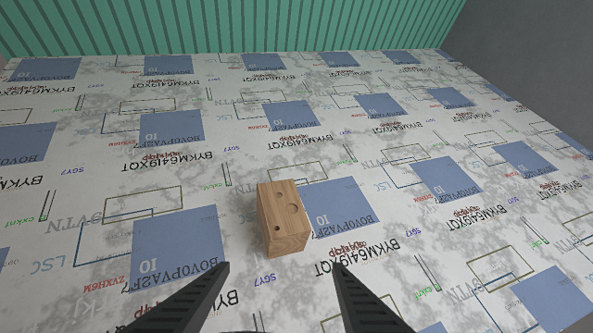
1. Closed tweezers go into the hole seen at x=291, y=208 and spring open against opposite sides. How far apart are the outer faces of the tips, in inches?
0.6
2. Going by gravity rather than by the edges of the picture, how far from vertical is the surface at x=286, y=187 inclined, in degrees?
90
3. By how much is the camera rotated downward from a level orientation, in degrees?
48
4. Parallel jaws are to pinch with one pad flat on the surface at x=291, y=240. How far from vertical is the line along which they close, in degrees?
90
